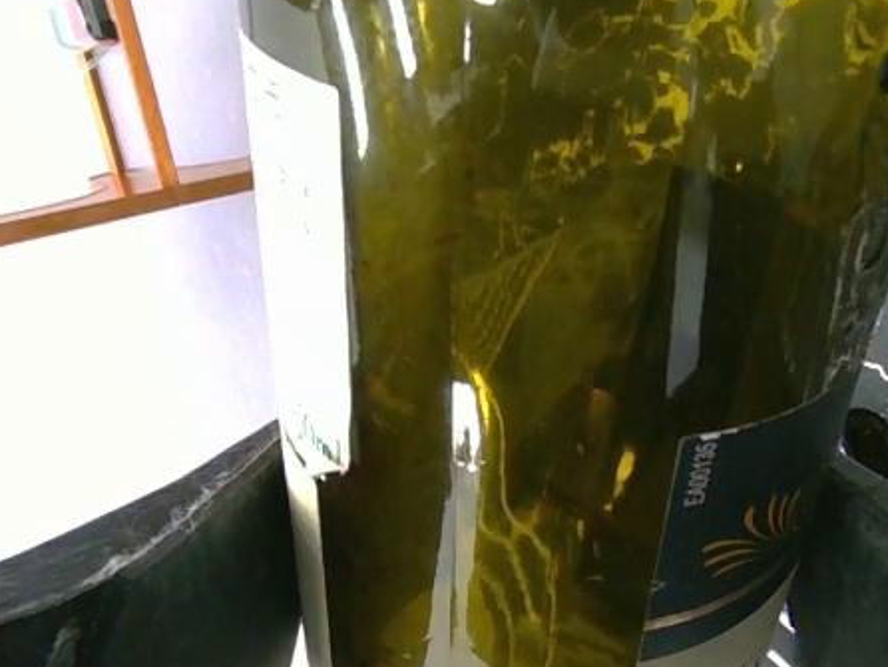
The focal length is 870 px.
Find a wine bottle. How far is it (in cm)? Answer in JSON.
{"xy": [604, 46], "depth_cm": 6.9}
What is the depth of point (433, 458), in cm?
8.7
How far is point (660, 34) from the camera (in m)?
0.07
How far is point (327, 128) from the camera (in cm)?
7.6
